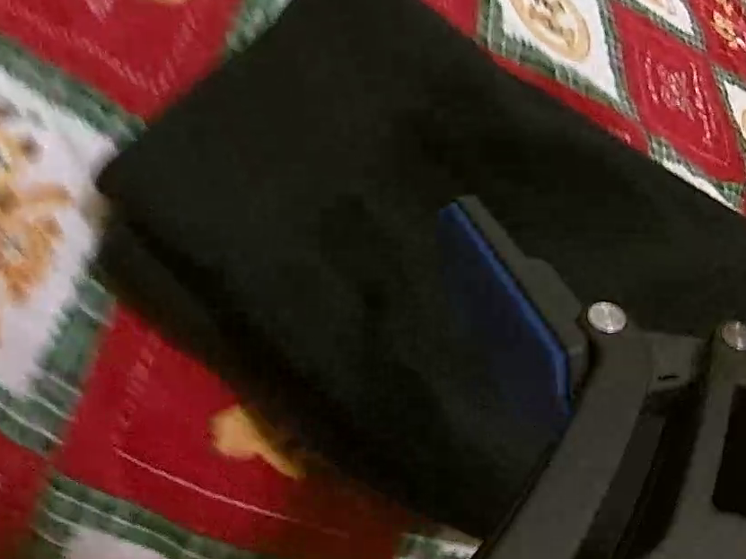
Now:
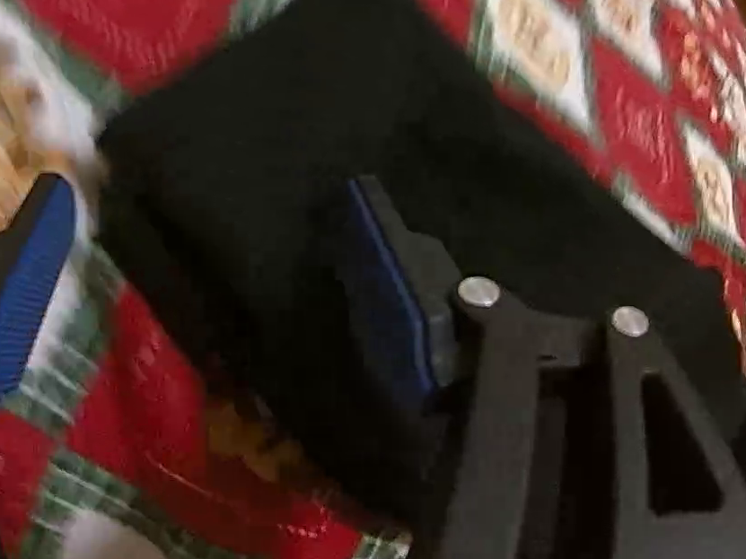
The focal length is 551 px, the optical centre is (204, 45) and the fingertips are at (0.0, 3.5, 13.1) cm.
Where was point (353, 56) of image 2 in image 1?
[344, 55]
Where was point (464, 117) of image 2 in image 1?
[474, 103]
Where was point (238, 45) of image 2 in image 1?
[234, 61]
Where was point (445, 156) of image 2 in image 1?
[449, 144]
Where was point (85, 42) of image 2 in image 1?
[87, 79]
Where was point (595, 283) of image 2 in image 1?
[632, 259]
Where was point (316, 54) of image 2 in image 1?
[306, 57]
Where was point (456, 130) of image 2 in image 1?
[465, 119]
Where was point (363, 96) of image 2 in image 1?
[356, 91]
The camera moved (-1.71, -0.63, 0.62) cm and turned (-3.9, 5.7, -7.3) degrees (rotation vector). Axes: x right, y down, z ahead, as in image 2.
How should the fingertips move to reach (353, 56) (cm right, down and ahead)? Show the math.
In image 1: (344, 55)
Lens distortion: small
With the camera's turn undone = (344, 55) rotated by (3.9, -5.7, 7.3) degrees = (287, 32)
Parallax in x = 287 - 353 = -66 px
Pixels from centre = 287 - 204 = 83 px
Depth = (focal length · move right - pixels from centre · move ahead) / parallax = (551 · (-1.71) - 83 · 0.62) / (-66) = (-942.21 - 51.46) / (-66) = -993.67 / (-66) = 15.1 cm
Right of the camera = (x - centre x) · depth / focal length = (353 - 204) · 15.1 / 551 = 4.1 cm
Down from the camera = (y - centre y) · depth / focal length = (56 - 45) · 15.1 / 551 = 0.3 cm
Offset = (right, down, depth) - fingertips = (4.1, 0.3, 15.1) - (0.0, 3.5, 13.1) = (4.1, -3.2, 2.0) cm
Between the fingers? no
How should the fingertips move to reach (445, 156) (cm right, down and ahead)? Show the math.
In image 1: (449, 144)
Lens distortion: large, but it has little effect on this depth
With the camera's turn undone = (449, 144) rotated by (3.9, -5.7, 7.3) degrees = (372, 128)
Parallax in x = 372 - 445 = -73 px
Pixels from centre = 372 - 204 = 168 px
Depth = (focal length · move right - pixels from centre · move ahead) / parallax = (551 · (-1.71) - 168 · 0.62) / (-73) = (-942.21 - 104.16) / (-73) = -1046.37 / (-73) = 14.3 cm
Right of the camera ≈ 6.9 cm
Down from the camera ≈ 3.2 cm
Offset = (right, down, depth) - fingertips = (6.9, 3.2, 14.3) - (0.0, 3.5, 13.1) = (6.9, -0.3, 1.2) cm
Between the fingers? no
